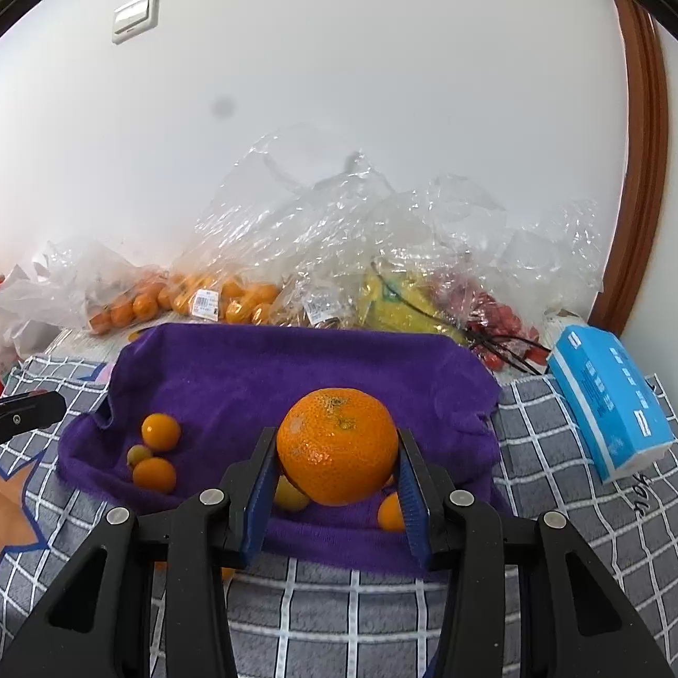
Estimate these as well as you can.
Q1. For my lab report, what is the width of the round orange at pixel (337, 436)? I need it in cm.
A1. 3.9

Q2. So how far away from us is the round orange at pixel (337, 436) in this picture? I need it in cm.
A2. 9.5

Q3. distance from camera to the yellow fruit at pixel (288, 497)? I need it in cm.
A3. 20.2

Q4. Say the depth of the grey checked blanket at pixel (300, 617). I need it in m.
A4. 0.151

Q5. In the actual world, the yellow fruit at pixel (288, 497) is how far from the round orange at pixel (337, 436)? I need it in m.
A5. 0.133

